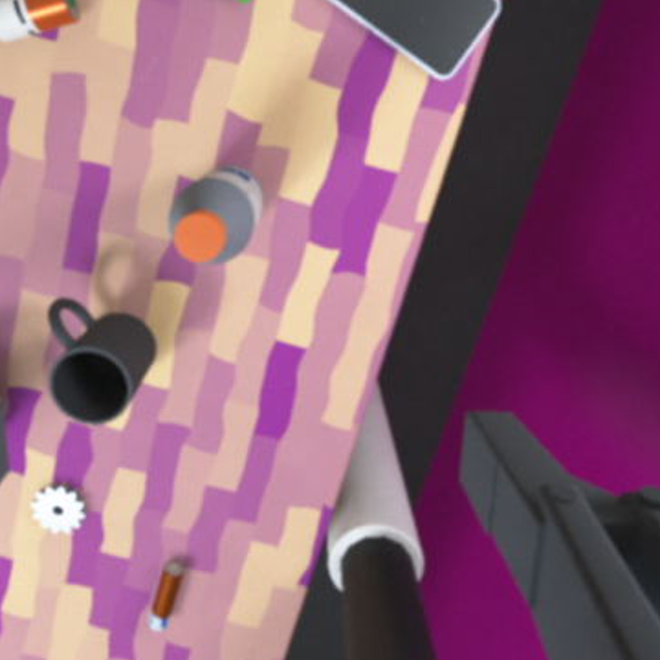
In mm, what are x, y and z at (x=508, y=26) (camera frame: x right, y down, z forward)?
(325, -553, 1075)

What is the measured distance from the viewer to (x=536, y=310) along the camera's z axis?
1063 millimetres

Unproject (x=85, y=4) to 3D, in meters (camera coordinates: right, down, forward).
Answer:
(-0.194, -0.258, 0.439)

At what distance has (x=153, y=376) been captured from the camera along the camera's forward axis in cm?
55.7

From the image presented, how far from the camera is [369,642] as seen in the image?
0.491m

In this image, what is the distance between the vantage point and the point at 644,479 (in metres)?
0.725

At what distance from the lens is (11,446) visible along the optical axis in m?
0.578

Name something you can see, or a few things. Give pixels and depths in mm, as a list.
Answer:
- battery [32,10]: 410 mm
- gear [55,514]: 597 mm
- bottle [217,215]: 369 mm
- mug [94,374]: 538 mm

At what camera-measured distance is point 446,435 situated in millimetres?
1345

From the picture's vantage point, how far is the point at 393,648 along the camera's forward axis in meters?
0.480

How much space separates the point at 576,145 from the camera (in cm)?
104.6
